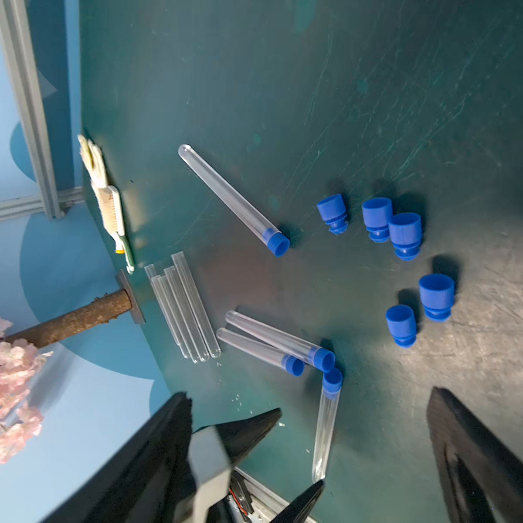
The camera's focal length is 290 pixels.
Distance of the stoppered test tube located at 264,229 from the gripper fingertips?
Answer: 6.1 inches
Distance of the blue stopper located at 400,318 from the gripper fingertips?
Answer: 3.4 inches
